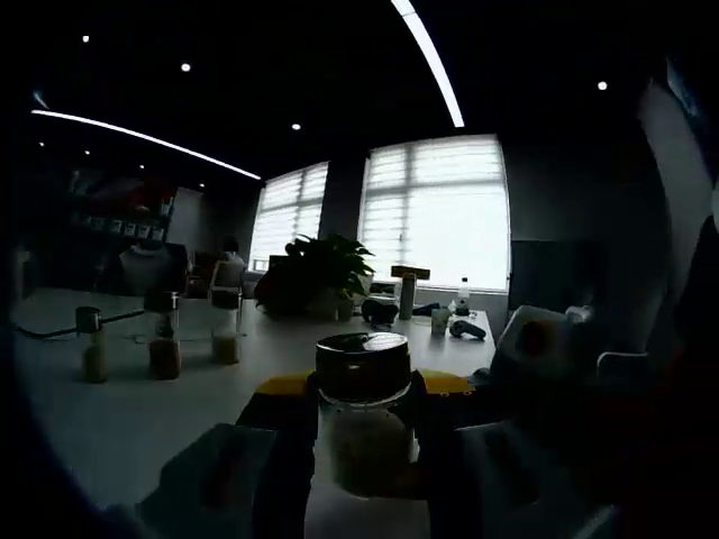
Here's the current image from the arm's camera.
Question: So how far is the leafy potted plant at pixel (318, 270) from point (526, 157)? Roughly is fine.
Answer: approx. 238cm

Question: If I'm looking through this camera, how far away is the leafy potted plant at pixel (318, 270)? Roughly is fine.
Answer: approx. 95cm

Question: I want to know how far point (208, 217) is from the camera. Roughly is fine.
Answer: approx. 425cm

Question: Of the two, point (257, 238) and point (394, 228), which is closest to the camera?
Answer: point (394, 228)

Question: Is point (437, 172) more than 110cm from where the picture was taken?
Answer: yes

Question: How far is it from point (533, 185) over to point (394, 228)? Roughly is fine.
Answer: approx. 162cm

